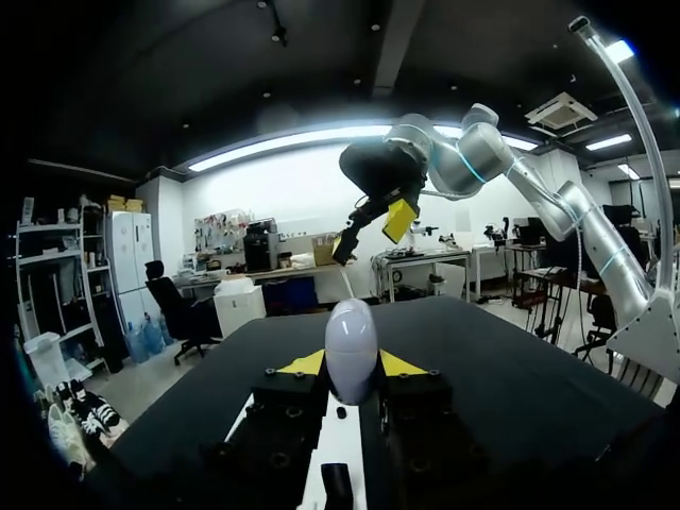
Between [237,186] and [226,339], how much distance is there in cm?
322.1

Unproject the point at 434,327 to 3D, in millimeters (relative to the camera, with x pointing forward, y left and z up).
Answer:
(474, -177, -136)

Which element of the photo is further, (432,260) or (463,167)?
(432,260)

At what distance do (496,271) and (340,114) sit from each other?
10.612 feet

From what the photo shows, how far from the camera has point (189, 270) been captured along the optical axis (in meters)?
2.621

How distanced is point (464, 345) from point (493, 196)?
3517 mm

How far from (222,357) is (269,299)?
2311 mm

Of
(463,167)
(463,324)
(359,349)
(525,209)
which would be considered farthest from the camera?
(525,209)

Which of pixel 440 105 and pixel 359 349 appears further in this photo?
pixel 440 105

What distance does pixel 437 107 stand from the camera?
246.5cm

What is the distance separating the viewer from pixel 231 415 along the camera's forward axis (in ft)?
0.735

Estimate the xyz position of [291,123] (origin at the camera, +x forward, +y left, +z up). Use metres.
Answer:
(2.486, 0.862, 1.939)

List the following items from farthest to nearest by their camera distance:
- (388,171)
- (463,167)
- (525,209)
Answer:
(525,209) > (463,167) > (388,171)

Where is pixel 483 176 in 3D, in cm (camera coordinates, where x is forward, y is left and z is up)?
(33.5, -23.2, 16.4)

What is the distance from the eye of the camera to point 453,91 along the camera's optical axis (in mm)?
2328

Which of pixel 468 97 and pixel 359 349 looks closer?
pixel 359 349

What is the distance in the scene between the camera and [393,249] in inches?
108.01

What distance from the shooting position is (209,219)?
2.985 m

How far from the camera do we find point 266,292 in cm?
256.2

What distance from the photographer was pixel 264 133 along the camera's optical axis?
97.36 inches

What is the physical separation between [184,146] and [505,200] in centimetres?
527.8

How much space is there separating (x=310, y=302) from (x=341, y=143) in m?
2.308

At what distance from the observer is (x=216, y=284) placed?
2.451m
